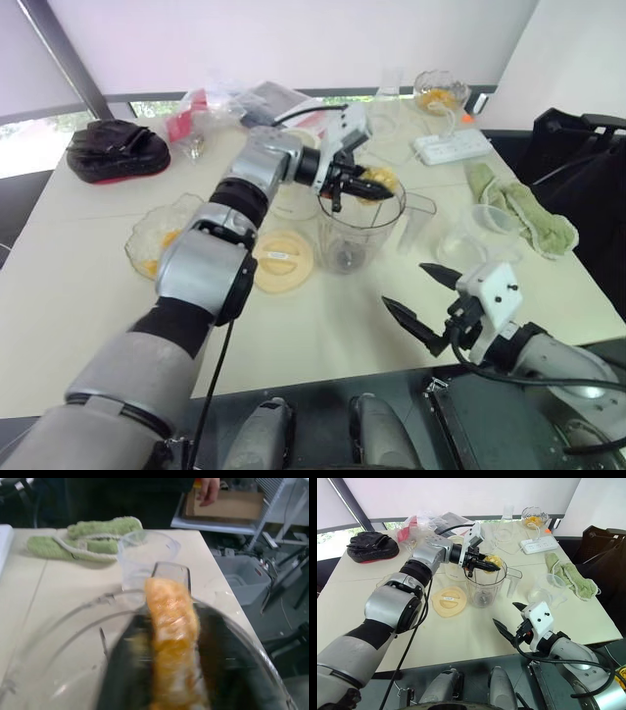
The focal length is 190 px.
Find the depth of the orange segment at x=171, y=639. Give it in cm. Leave out the unit.
Answer: 6.8
Tell me which of point x=208, y=558 and point x=190, y=697 sits nearer to the lens.
Answer: point x=190, y=697
Estimate, in the real 3D scene, the distance from point x=208, y=558 to the orange segment at x=171, y=639. Give it in cm. Leave out the unit.
Answer: 42.6
How far from point x=258, y=567 is point x=79, y=535, in cm? Leave out the unit.
Answer: 101.7
Which lies at the greater depth: point x=48, y=547 or point x=251, y=541?
Answer: point x=251, y=541
what depth is point x=79, y=535 at
Give it in cm. Leave out the unit.
Answer: 43.1
Would you say point x=258, y=567 is behind point x=238, y=611, depth-wise, from the camera's view? (yes/no)
Answer: yes
